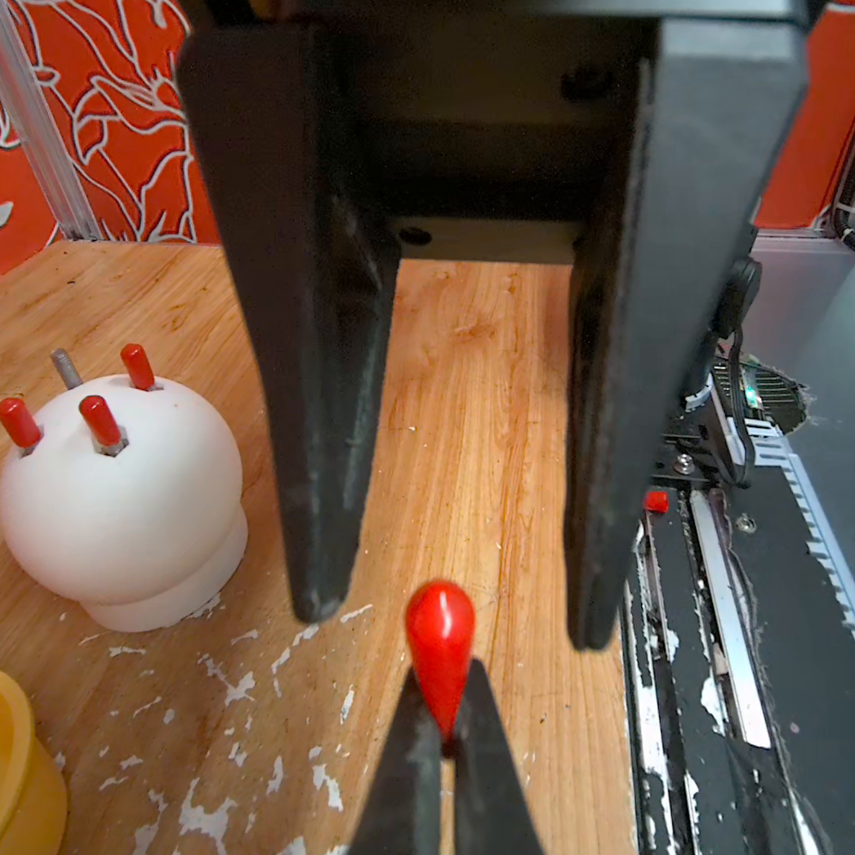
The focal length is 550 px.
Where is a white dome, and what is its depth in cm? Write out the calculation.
Location: (121, 514)
Edge pixels: (111, 375), (131, 632)
Size in pixels = sqrt((131 - 111)^2 + (632 - 375)^2) = 258 px
Physical size: about 13.6 cm
Depth = focal length * physical size / size in pixels = 550 * 13.6 / 258 = 29.0 cm
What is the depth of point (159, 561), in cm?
28.3
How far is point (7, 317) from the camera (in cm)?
60.4
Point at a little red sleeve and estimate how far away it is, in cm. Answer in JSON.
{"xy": [96, 420], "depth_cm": 26.0}
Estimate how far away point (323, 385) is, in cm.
8.6
